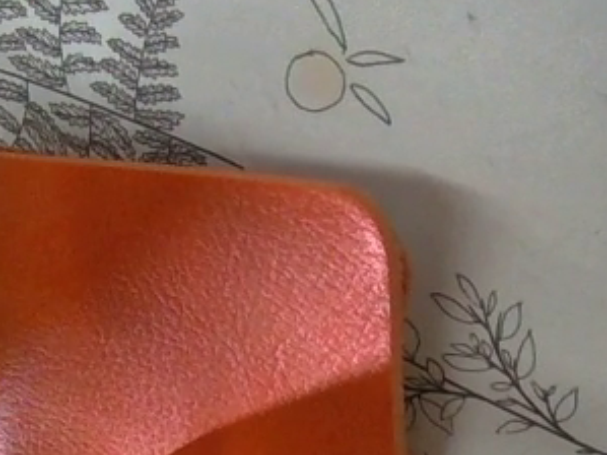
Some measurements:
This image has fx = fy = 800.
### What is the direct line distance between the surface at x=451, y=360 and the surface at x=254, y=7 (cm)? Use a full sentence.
Going straight from the surface at x=451, y=360 to the surface at x=254, y=7 covers 5.4 cm.

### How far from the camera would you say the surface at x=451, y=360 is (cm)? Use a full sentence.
The picture puts the surface at x=451, y=360 at a depth of 10.6 cm.

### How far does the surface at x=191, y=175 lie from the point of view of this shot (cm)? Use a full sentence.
The surface at x=191, y=175 appears at a camera distance of 10.7 cm.

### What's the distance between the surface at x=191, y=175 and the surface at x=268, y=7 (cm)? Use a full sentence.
The actual distance between the surface at x=191, y=175 and the surface at x=268, y=7 is close to 2.4 cm.

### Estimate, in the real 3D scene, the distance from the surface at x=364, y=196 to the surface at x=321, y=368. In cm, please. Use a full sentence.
The distance of the surface at x=364, y=196 from the surface at x=321, y=368 is about 2.3 cm.

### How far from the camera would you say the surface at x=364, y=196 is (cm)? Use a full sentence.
The surface at x=364, y=196 lies at roughly 10.0 cm from the camera.

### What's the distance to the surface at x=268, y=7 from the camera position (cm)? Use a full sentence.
The z-distance from the camera to the surface at x=268, y=7 is 10.9 cm.

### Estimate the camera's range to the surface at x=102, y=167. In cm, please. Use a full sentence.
The camera sees the surface at x=102, y=167 at a depth of 11.4 cm.

